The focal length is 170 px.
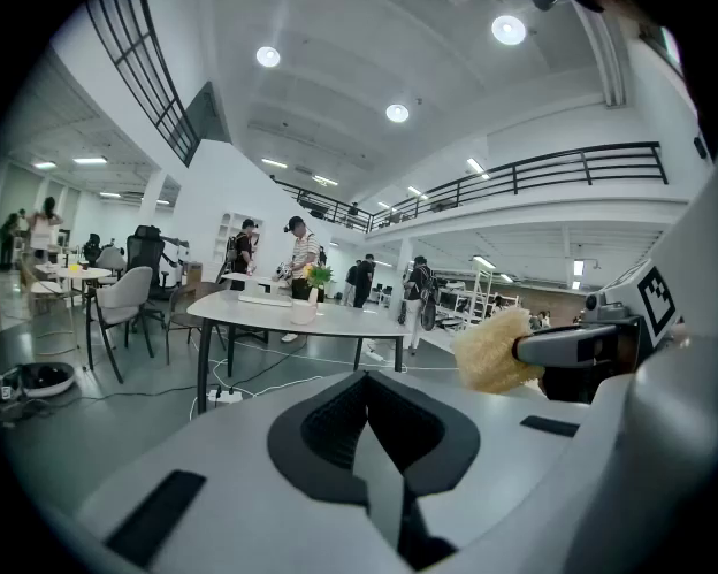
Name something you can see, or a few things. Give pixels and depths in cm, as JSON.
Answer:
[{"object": "cup", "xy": [304, 313], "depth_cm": 71.9}]

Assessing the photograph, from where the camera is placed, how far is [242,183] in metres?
3.135

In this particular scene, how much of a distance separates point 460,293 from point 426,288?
34.48 inches

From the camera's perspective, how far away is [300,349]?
2.019 m

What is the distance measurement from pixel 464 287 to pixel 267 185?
4.844 m

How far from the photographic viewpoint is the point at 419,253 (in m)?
4.687

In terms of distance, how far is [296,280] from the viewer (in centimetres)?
211.8

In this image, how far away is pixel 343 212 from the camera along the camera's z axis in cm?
560.0

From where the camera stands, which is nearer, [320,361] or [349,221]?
[320,361]

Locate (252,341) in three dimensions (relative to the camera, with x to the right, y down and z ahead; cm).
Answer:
(-127.9, 64.8, 186.5)

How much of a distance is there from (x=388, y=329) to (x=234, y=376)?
1.285 m

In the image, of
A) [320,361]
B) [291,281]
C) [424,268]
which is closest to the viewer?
[320,361]

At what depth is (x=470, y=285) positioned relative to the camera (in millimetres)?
3216

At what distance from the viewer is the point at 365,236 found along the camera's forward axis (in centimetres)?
561.3

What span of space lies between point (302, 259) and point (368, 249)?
3.806 meters

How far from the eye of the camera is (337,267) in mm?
5461

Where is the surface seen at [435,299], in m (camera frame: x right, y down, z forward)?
(1.279, 0.213, 2.756)

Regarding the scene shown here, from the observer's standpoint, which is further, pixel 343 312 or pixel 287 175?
pixel 287 175
